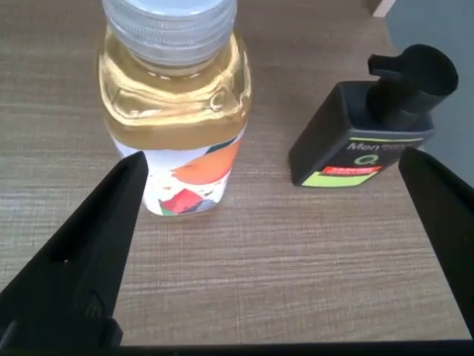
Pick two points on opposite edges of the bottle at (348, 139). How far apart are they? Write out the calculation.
Physical size ≈ 13.9 cm
Opposite edges: (294, 184), (447, 58)
Size in the image = sqrt((447 - 294)^2 + (184 - 58)^2) = 198 px
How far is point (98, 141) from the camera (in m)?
0.253
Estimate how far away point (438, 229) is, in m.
0.099
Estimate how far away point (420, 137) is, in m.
0.194
